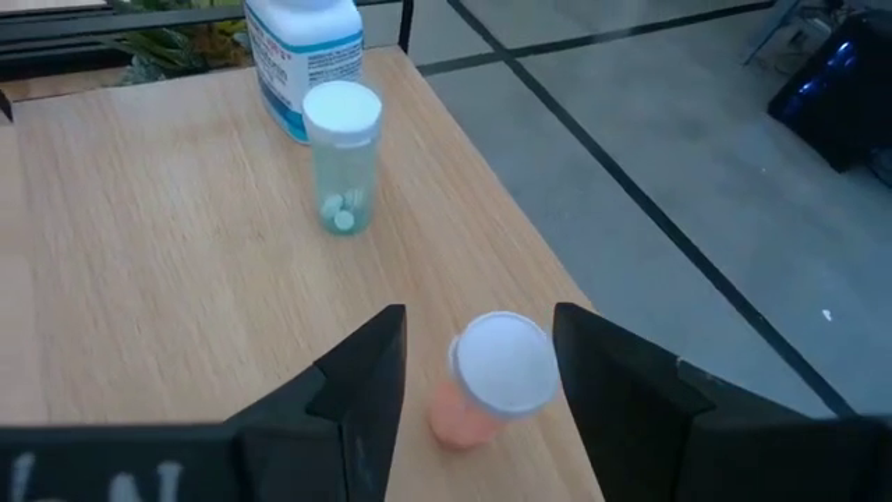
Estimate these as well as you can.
Relative to where the jaws point in the wrist view, the pink bottle at 485,379 is 1.3 centimeters down.
The camera sees the pink bottle at 485,379 at a depth of 10.9 centimeters.
